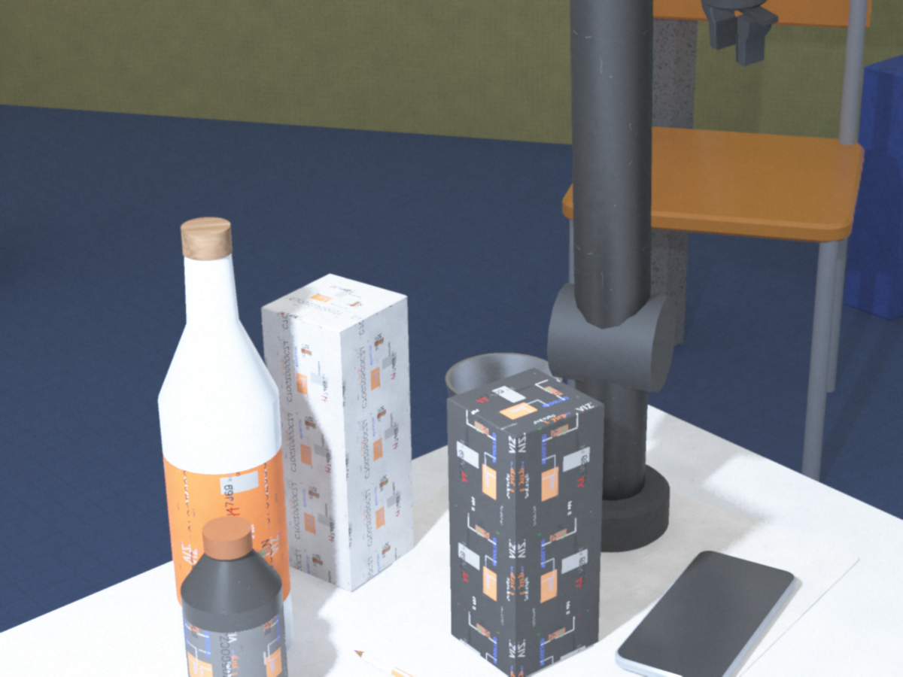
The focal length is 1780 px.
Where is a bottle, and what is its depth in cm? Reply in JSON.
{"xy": [233, 607], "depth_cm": 106.8}
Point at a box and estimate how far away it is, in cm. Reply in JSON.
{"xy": [343, 426], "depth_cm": 120.1}
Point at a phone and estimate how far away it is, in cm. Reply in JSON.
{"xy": [706, 618], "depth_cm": 120.5}
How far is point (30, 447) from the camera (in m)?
3.000
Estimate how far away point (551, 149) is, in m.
4.392
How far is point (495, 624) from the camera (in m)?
1.156
